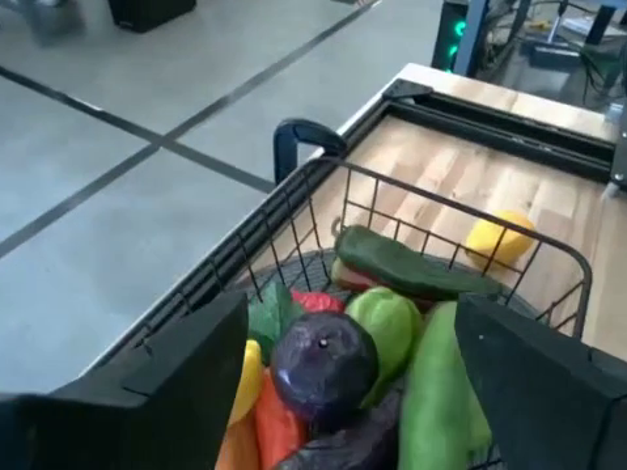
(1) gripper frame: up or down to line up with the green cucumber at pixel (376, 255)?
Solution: down
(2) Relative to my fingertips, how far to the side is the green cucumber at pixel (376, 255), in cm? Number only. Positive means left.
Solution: -3.0
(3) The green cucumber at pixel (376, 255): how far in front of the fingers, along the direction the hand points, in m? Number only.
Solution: 0.203
